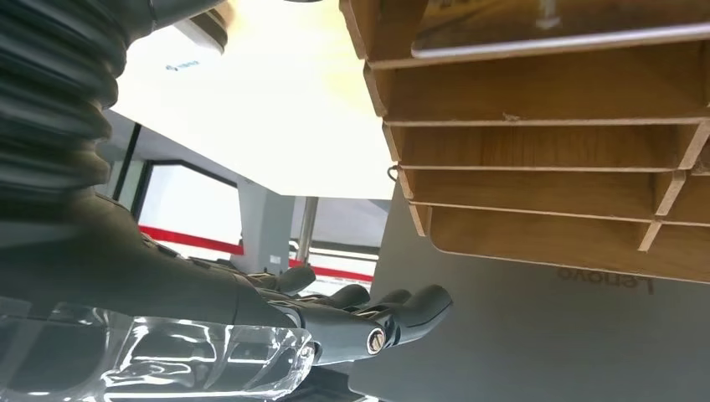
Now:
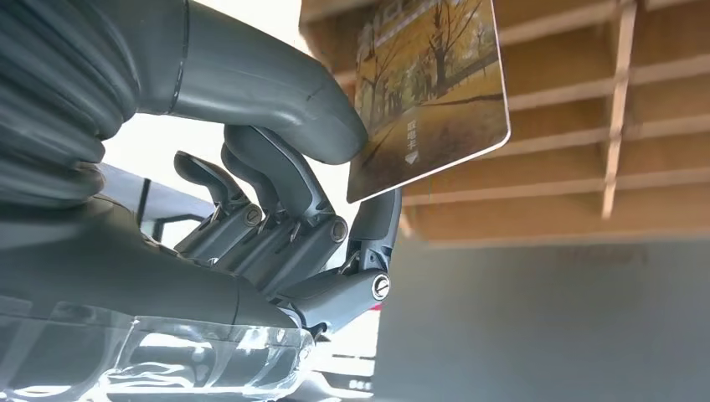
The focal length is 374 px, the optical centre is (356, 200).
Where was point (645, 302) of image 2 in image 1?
[646, 335]
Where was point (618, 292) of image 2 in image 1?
[620, 320]
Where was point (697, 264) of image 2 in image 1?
[708, 304]
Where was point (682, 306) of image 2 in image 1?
[684, 344]
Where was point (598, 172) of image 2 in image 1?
[647, 208]
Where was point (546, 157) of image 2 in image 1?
[592, 183]
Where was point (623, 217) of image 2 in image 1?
[660, 254]
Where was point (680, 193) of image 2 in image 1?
out of view
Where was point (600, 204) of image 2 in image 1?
[638, 241]
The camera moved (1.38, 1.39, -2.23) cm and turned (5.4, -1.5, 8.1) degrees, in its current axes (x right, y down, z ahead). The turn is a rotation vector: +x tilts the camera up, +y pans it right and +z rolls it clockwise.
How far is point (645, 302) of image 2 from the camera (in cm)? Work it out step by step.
Match in image 1: (646, 335)
Lens distortion: small
Without the rotation = (646, 335) rotated by (-5.4, 1.5, -8.1) degrees = (692, 334)
Shift in x = 692 - 645 = 47 px
Pixels from centre = 692 - 356 = 336 px
Depth = (focal length × move right - pixels from centre × move ahead) / shift = (374 × 1.38 - 336 × (-2.23)) / 47 = (516.12 - (-749.28)) / 47 = 1265.4 / 47 = 26.9 cm
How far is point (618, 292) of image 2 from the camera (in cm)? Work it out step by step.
Match in image 1: (620, 320)
Lens distortion: small
Without the rotation = (620, 320) rotated by (-5.4, 1.5, -8.1) degrees = (661, 321)
Shift in x = 661 - 618 = 43 px
Pixels from centre = 661 - 356 = 305 px
Depth = (focal length × move right - pixels from centre × move ahead) / shift = (374 × 1.38 - 305 × (-2.23)) / 43 = (516.12 - (-680.15)) / 43 = 1196.27 / 43 = 27.8 cm
